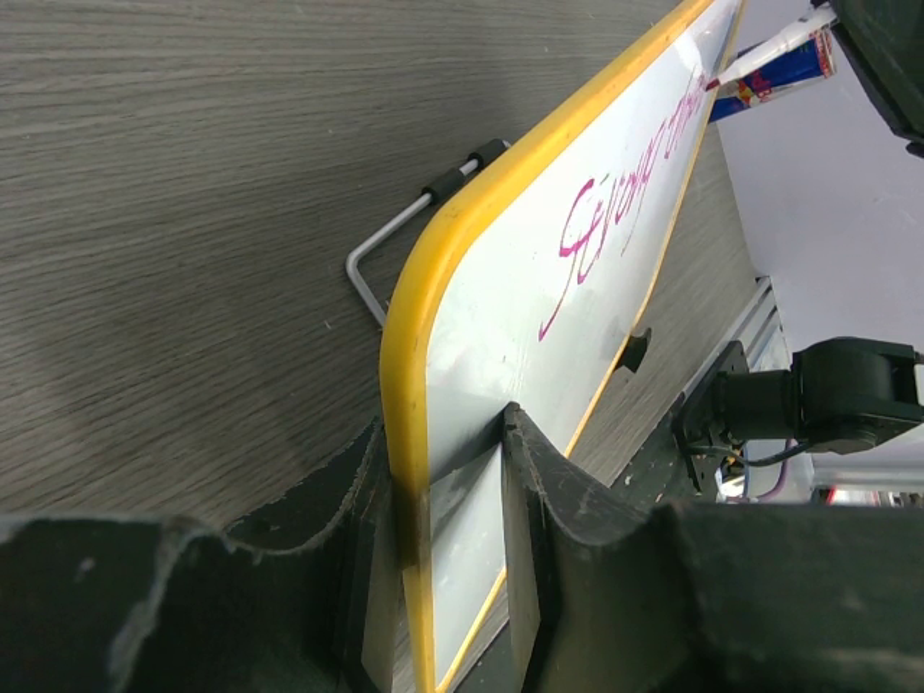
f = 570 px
Prompt: Working rightmost-first in the camera view, which should be grasped before the other, the marker at (794,42) or the writing at (604,202)?
a) the writing b) the marker
Response: b)

Prompt: After rotating the image a quarter turn to the left, would the writing at (604,202) sit above or below the marker at (794,42)?
a) below b) above
Response: a)

